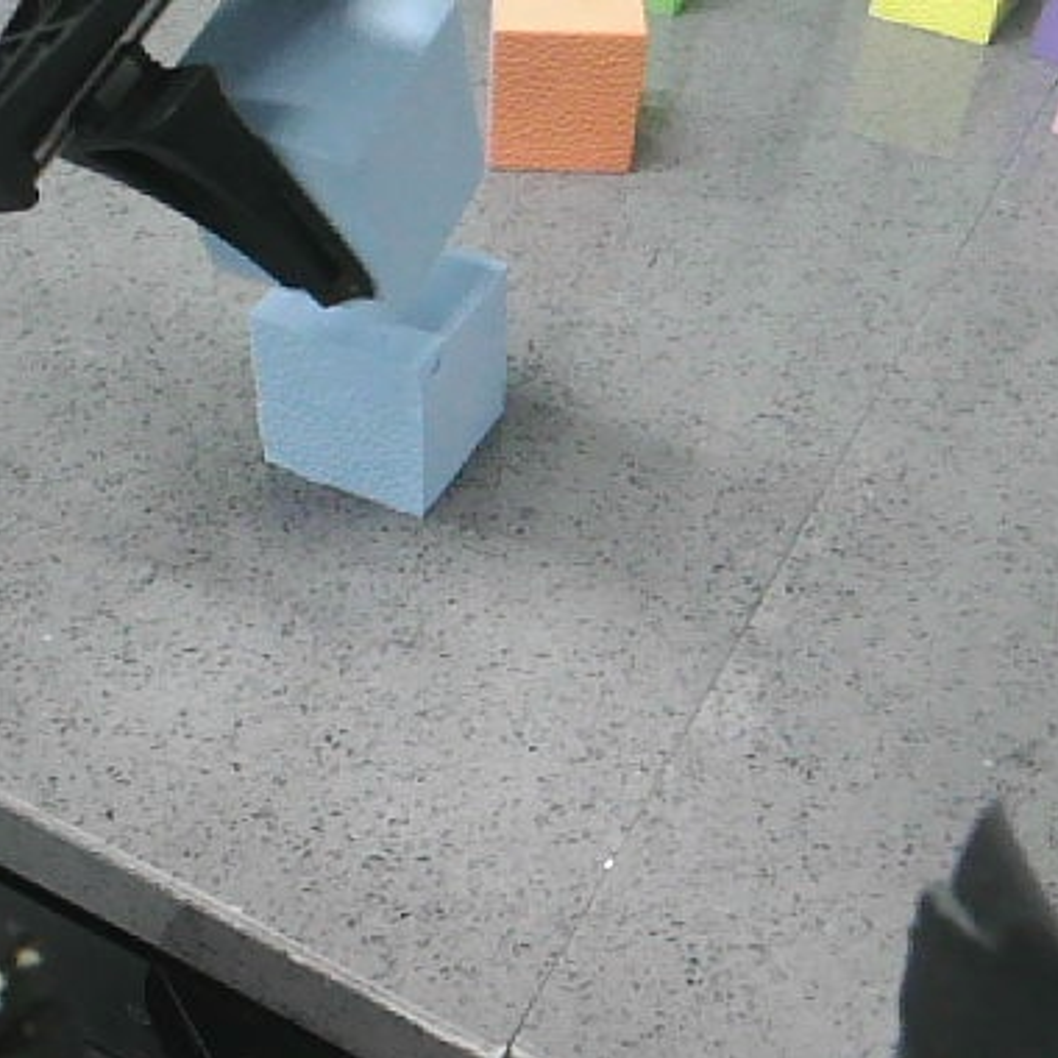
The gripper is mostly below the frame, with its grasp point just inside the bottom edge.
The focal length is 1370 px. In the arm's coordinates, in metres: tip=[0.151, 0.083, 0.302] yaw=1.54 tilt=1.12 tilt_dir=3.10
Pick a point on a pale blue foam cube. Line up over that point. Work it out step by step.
Pale blue foam cube: pixel (354, 115)
Where the gripper would land: below the image
Offset right in the image ≈ -0.026 m
Offset up in the image ≈ 0.267 m
Image right, in the arm's axes = (cos(yaw), sin(yaw)) = (cos(1.54), sin(1.54)) = (0.031, 1.000)
Image up, in the arm's axes = (-sin(yaw), cos(yaw)) = (-1.000, 0.031)
Move = offset right · image right + offset up · image up = -0.026 · (0.031, 1.000) + 0.267 · (-1.000, 0.031) = (-0.268, -0.018) m
Target = tip + move = (0.151, 0.083) + (-0.268, -0.018) = (-0.117, 0.065) m
Length of the move = √((-0.268)² + (-0.018)²) = 0.269 m
Lined up before moving (within 0.02 m)? 0.269 ≥ 0.02, so no
